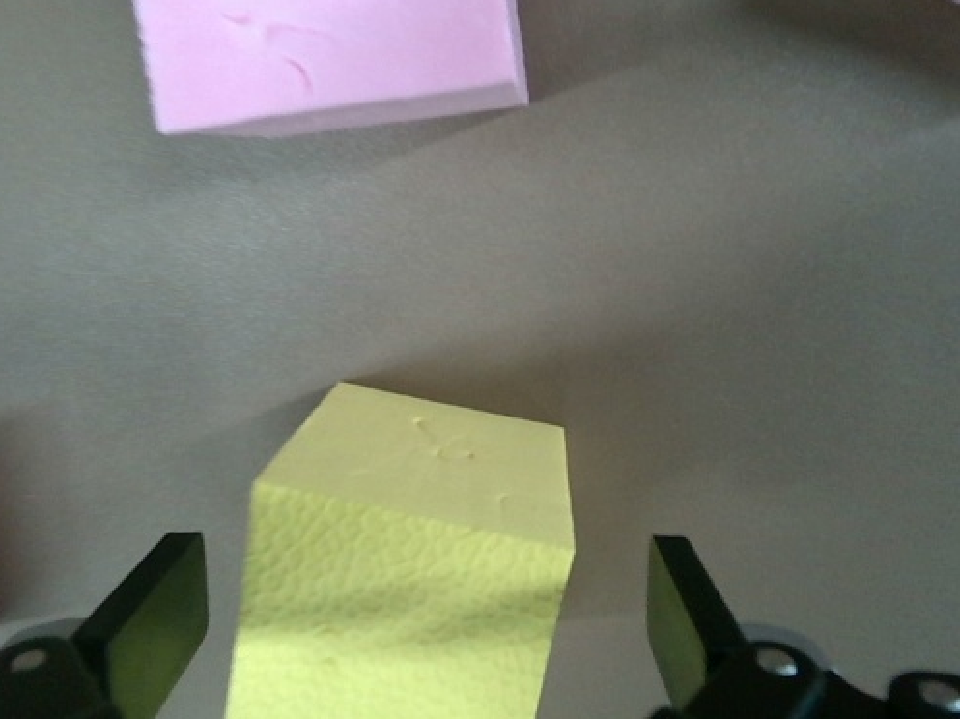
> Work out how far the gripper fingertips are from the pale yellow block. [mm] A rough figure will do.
roughly 31 millimeters
